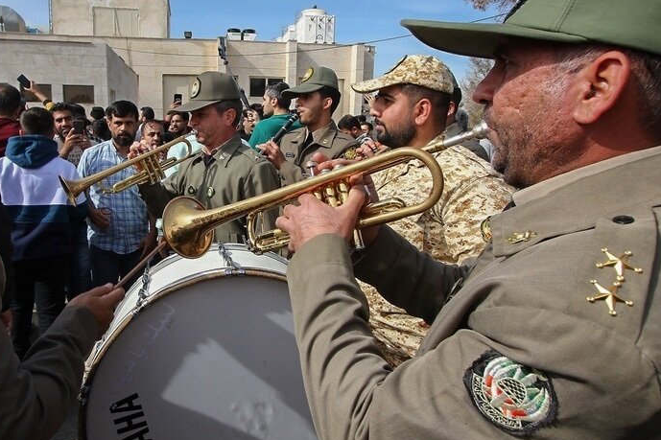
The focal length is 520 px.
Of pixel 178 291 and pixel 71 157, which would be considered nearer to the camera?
pixel 178 291

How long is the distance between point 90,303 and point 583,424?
5.11 feet

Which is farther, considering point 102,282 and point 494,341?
point 102,282

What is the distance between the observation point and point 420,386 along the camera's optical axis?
109 cm

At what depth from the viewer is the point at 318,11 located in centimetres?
4379

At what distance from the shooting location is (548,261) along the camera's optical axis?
1.10 m

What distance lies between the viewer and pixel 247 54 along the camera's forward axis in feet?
129

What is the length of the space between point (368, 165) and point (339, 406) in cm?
83

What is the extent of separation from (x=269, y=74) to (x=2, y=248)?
3870 cm

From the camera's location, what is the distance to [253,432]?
2.27 meters

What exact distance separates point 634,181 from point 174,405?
1.86m

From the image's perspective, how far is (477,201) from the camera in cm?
256

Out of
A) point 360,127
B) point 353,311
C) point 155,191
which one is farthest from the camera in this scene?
point 360,127

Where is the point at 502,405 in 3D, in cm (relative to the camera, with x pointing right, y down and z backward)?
(31, 34, -100)

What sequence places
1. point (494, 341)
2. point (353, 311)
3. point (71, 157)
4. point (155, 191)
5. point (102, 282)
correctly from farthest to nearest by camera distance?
point (71, 157)
point (102, 282)
point (155, 191)
point (353, 311)
point (494, 341)

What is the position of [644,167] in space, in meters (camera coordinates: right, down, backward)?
(0.66, -0.11, -1.19)

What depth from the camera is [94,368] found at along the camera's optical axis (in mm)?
2022

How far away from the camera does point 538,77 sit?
1.29m

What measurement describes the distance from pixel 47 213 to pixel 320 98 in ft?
9.99

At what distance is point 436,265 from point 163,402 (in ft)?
4.14

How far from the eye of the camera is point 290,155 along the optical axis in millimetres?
6345

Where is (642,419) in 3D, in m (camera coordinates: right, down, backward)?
(0.53, 0.34, -0.96)

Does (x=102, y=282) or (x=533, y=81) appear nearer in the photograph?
(x=533, y=81)
